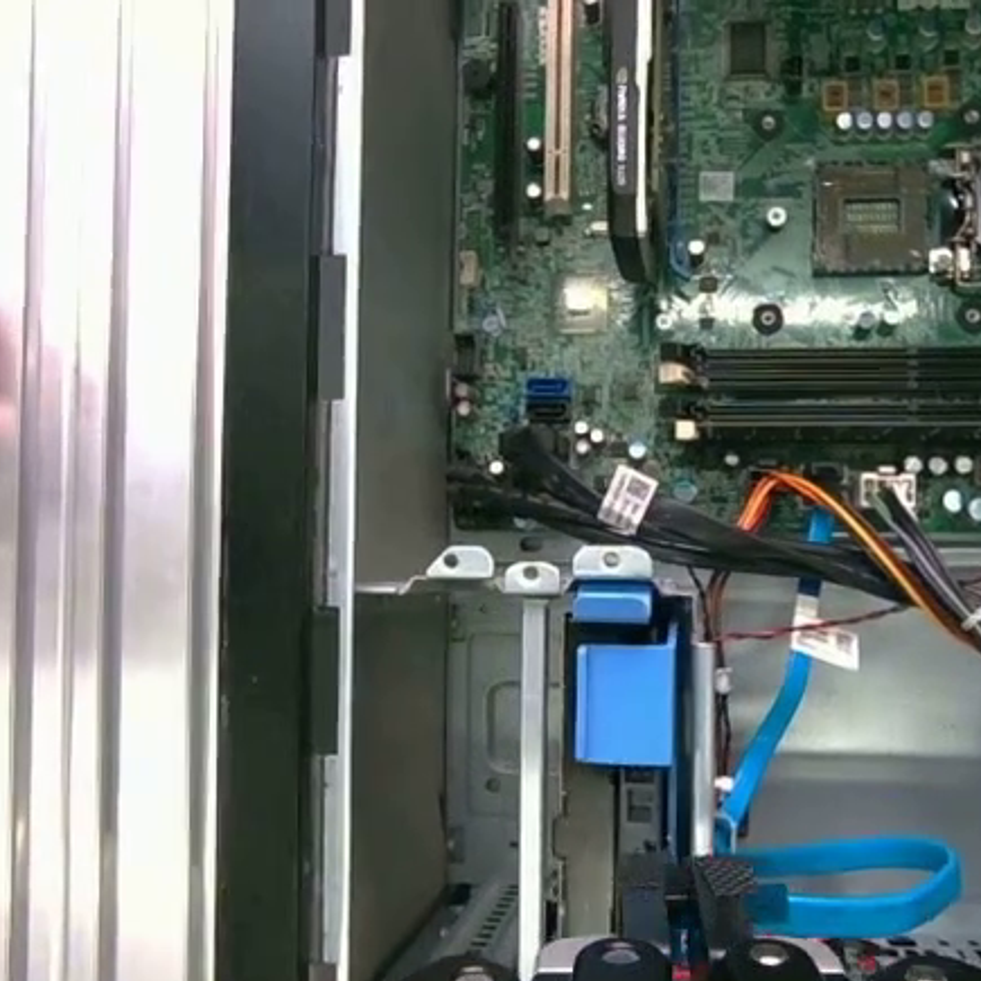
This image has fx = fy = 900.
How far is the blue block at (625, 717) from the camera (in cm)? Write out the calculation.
True span ≈ 2.6 cm
Opposite edges: (625, 646), (625, 765)
Span in pixels = 765 - 646 = 119 px
Depth = focal length × true span / span in pixels = 900 × 2.6 / 119 = 19.7 cm
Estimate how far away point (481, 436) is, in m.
0.341
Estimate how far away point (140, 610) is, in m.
0.375
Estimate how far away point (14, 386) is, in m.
0.383
